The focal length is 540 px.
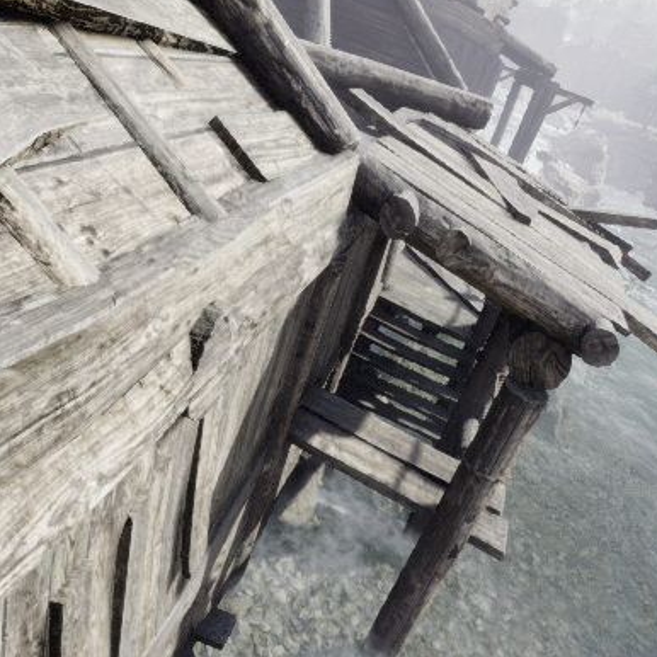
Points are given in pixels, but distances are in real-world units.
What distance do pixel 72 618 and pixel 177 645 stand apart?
10.0 feet

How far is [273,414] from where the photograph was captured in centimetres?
534

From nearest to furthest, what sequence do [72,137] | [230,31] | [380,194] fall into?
[72,137], [230,31], [380,194]

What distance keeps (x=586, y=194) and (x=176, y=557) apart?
33992mm

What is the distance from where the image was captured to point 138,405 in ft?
6.77

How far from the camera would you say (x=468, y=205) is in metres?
4.89

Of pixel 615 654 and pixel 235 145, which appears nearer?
pixel 235 145

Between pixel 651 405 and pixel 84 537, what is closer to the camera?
pixel 84 537

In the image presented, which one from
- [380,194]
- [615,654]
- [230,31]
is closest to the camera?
[230,31]

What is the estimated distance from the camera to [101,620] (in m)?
2.73

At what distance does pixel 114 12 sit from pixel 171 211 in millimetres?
979

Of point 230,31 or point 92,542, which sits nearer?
point 92,542

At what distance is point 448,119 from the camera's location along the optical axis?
8.00 m

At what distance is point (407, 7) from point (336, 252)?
31.7 feet

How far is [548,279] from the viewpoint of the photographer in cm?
444

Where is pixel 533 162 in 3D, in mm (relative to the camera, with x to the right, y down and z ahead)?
(14533, -11675, 39624)

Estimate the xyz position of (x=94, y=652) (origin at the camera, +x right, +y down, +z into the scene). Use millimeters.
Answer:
(-1242, 1720, 2773)

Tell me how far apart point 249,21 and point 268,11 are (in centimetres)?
15

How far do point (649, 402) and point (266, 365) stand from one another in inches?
584

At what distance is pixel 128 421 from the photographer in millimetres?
1998

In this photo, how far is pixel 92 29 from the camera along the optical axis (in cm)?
268

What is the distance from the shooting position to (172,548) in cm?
347

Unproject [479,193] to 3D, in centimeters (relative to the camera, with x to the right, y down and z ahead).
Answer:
(143, -127, 527)
